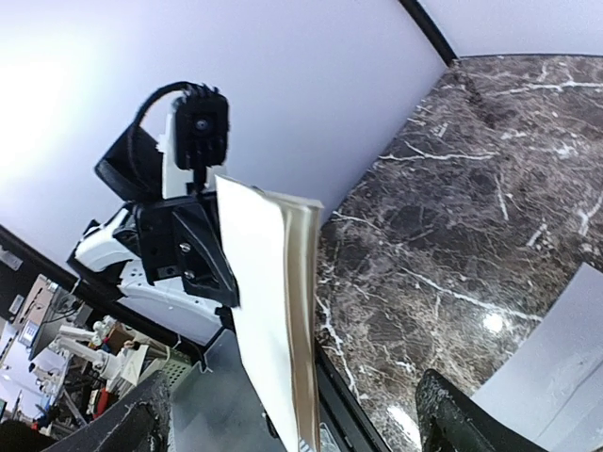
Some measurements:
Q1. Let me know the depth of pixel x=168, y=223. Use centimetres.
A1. 20.7cm.

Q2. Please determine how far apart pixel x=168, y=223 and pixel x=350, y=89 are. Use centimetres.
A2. 59.8cm.

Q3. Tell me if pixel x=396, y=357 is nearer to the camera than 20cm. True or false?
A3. False.

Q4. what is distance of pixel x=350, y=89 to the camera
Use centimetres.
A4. 67.4cm.

